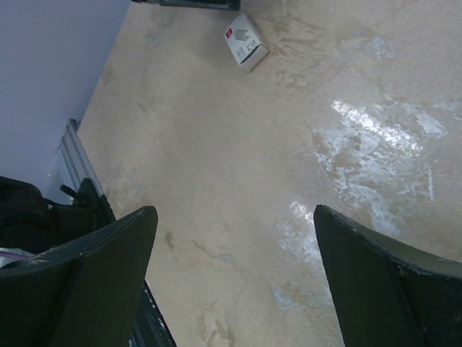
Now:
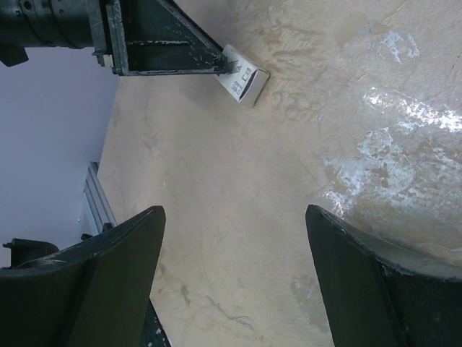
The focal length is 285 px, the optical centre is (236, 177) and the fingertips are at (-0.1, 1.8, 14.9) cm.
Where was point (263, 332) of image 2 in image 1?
[243, 265]
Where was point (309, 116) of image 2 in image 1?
[305, 93]
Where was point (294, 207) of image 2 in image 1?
[284, 164]
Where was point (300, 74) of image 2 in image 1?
[302, 59]
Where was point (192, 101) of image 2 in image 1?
[196, 64]
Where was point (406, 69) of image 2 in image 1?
[384, 65]
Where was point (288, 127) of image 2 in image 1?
[286, 101]
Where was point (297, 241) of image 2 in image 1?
[282, 190]
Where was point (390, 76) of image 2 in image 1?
[372, 70]
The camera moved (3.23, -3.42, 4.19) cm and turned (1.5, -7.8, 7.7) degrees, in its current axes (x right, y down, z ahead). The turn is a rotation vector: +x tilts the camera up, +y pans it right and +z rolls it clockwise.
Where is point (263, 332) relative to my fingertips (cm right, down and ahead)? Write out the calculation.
Match in image 1: (243, 265)
Lens distortion: small
Without the rotation = (243, 265) rotated by (-1.5, 7.8, -7.7) degrees = (295, 270)
Disparity in y = 270 - 332 = -62 px
Pixels from centre = 270 - 177 = 93 px
Depth = (focal length * move down - pixels from centre * move ahead) / disparity = (285 * (-3.42) - 93 * 4.19) / (-62) = (-974.7 - 389.67) / (-62) = -1364.37 / (-62) = 22.0 cm
Right of the camera = (x - centre x) * depth / focal length = (263 - 236) * 22.0 / 285 = 2.1 cm
Down from the camera = (y - centre y) * depth / focal length = (332 - 177) * 22.0 / 285 = 12.0 cm
Offset = (right, down, depth) - fingertips = (2.1, 12.0, 22.0) - (-0.1, 1.8, 14.9) = (2.2, 10.2, 7.1) cm
Between the fingers? no
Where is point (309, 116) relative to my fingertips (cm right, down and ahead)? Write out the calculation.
Match in image 1: (305, 93)
Lens distortion: small
Without the rotation = (305, 93) rotated by (-1.5, 7.8, -7.7) degrees = (335, 86)
Disparity in y = 86 - 116 = -30 px
Pixels from centre = 86 - 177 = -91 px
Depth = (focal length * move down - pixels from centre * move ahead) / disparity = (285 * (-3.42) - (-91) * 4.19) / (-30) = (-974.7 - (-381.29)) / (-30) = -593.41 / (-30) = 19.8 cm
Right of the camera = (x - centre x) * depth / focal length = (309 - 236) * 19.8 / 285 = 5.1 cm
Down from the camera = (y - centre y) * depth / focal length = (116 - 177) * 19.8 / 285 = -4.2 cm
Offset = (right, down, depth) - fingertips = (5.1, -4.2, 19.8) - (-0.1, 1.8, 14.9) = (5.2, -6.0, 4.9) cm
Between the fingers? no
